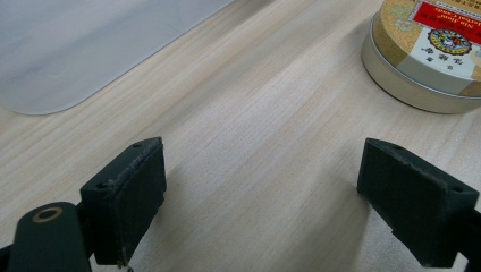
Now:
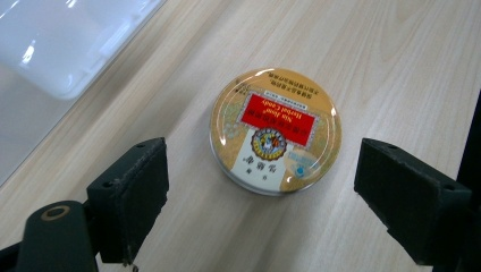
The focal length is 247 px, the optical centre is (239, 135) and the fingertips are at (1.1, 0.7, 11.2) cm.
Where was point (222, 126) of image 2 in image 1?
[393, 20]
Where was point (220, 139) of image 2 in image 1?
[393, 30]
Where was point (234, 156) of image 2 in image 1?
[410, 45]
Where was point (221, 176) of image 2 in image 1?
[372, 85]
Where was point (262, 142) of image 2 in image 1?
[441, 39]
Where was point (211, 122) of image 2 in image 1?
[380, 17]
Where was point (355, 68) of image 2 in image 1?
out of view
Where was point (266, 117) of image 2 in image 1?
[441, 20]
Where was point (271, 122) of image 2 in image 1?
[448, 25]
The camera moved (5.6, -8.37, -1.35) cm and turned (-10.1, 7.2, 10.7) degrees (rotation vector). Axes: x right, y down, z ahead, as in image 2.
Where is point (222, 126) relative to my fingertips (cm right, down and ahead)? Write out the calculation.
Same point in image 1: (393, 20)
Lens distortion: small
Corrected for the turn = (393, 20) rotated by (10.1, -7.2, -10.7) degrees = (339, -54)
Shift in y = -54 - 126 = -180 px
Pixels from centre = -54 - 135 = -189 px
Depth = (focal length * move down - pixels from centre * move ahead) / shift = (247 * (-8.37) - (-189) * (-1.35)) / (-180) = (-2067.39 - 255.15) / (-180) = -2322.54 / (-180) = 12.9 cm
Right of the camera = (x - centre x) * depth / focal length = (222 - 239) * 12.9 / 247 = -0.9 cm
Down from the camera = (y - centre y) * depth / focal length = (126 - 135) * 12.9 / 247 = -0.5 cm
Offset = (right, down, depth) - fingertips = (-0.9, -0.5, 12.9) - (1.1, 0.7, 11.2) = (-2.0, -1.2, 1.7) cm
Between the fingers? no
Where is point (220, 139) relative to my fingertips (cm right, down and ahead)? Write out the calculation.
Same point in image 1: (393, 30)
Lens distortion: small
Corrected for the turn = (393, 30) rotated by (10.1, -7.2, -10.7) degrees = (340, -43)
Shift in y = -43 - 139 = -182 px
Pixels from centre = -43 - 135 = -178 px
Depth = (focal length * move down - pixels from centre * move ahead) / shift = (247 * (-8.37) - (-178) * (-1.35)) / (-182) = (-2067.39 - 240.3) / (-182) = -2307.69 / (-182) = 12.7 cm
Right of the camera = (x - centre x) * depth / focal length = (220 - 239) * 12.7 / 247 = -1.0 cm
Down from the camera = (y - centre y) * depth / focal length = (139 - 135) * 12.7 / 247 = 0.2 cm
Offset = (right, down, depth) - fingertips = (-1.0, 0.2, 12.7) - (1.1, 0.7, 11.2) = (-2.1, -0.5, 1.5) cm
Between the fingers? no
